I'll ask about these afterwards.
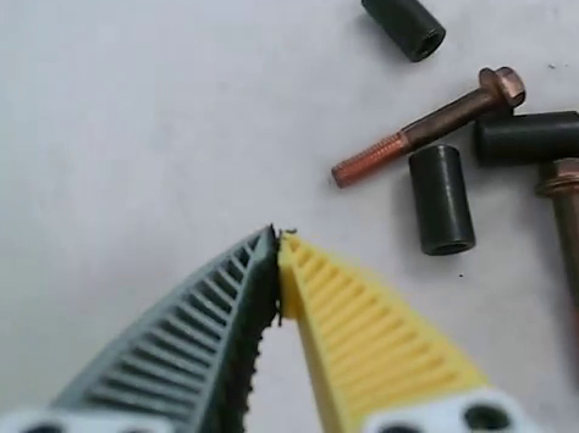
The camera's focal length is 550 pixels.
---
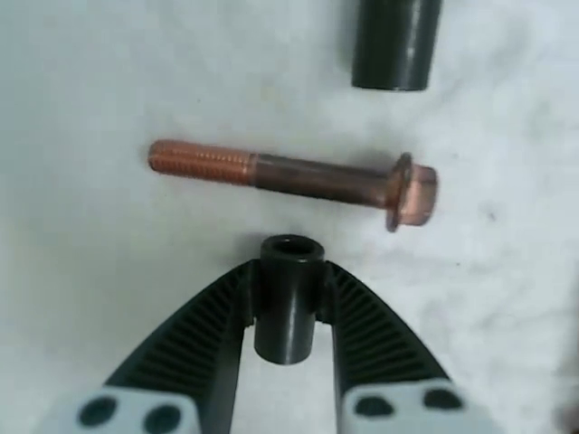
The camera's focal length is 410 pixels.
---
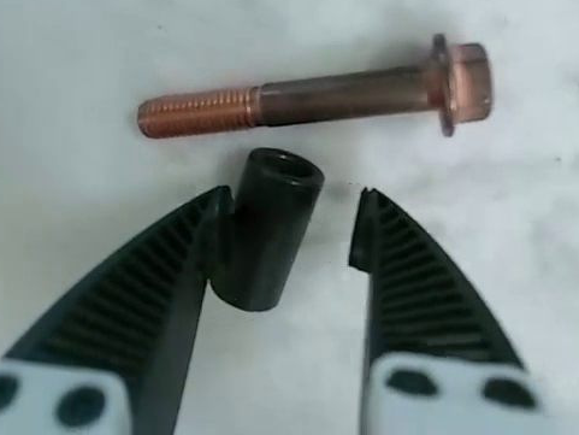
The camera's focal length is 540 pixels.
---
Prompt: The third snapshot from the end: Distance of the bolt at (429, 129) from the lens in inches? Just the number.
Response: 7.9

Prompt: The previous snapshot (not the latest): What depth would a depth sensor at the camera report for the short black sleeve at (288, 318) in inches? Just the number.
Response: 4.9

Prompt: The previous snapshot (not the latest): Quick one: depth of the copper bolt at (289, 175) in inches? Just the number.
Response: 4.9

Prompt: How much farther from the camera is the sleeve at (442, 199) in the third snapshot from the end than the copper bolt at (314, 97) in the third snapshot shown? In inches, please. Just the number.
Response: 2.4

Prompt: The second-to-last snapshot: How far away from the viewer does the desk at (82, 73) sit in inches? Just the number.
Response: 4.9

